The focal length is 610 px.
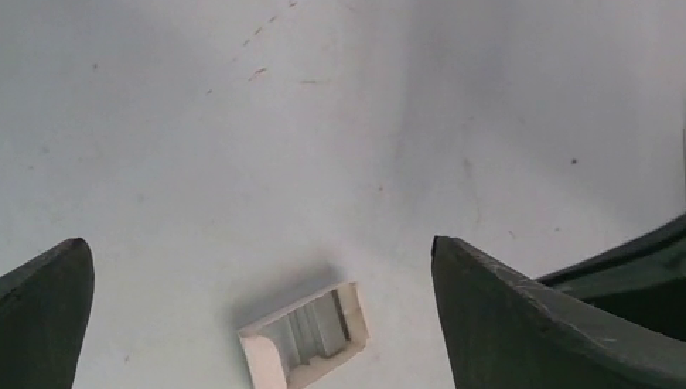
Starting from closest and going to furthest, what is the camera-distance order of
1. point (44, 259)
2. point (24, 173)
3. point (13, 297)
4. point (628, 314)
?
point (13, 297) < point (44, 259) < point (24, 173) < point (628, 314)

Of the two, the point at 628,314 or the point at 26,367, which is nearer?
the point at 26,367

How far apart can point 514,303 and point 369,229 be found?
0.662 feet

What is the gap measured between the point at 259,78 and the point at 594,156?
0.988 feet

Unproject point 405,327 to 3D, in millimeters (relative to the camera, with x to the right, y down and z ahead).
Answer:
(30, 68, 318)

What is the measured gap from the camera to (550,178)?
0.428 metres

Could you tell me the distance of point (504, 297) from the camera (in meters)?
0.110

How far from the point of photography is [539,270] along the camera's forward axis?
408 millimetres

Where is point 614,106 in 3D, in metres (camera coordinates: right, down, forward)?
(0.210, -0.069, 0.503)

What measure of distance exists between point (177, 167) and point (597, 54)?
37.8 centimetres

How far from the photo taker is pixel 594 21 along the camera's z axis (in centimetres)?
49.6

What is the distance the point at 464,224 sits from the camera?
36.0 cm

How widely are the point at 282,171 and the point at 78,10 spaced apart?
0.108 m

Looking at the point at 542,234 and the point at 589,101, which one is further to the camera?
the point at 589,101

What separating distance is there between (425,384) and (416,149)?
0.405ft

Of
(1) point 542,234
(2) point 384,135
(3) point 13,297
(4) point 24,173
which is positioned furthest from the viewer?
(1) point 542,234

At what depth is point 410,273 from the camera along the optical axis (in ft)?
1.066

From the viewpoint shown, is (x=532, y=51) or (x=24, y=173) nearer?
(x=24, y=173)

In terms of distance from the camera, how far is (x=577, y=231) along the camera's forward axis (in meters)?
0.446

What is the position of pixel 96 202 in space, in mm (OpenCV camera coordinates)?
(-90, 3, 213)

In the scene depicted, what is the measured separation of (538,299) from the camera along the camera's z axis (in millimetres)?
107

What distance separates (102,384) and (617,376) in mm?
183

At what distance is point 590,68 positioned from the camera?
0.483 m
